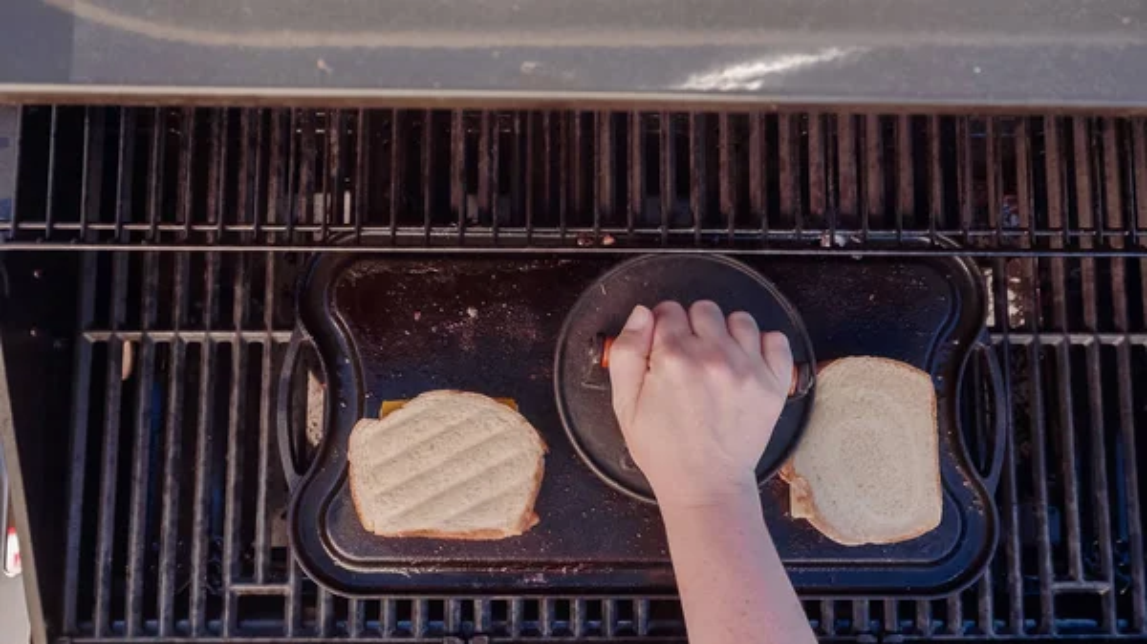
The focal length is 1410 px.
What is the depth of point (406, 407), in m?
0.993
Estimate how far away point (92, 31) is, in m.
0.796
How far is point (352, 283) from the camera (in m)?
1.011
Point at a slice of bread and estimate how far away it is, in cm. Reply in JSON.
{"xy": [446, 469], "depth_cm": 99.4}
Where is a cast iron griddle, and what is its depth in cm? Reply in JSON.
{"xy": [572, 503], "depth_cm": 100.1}
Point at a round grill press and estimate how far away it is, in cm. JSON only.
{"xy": [650, 291], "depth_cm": 98.4}
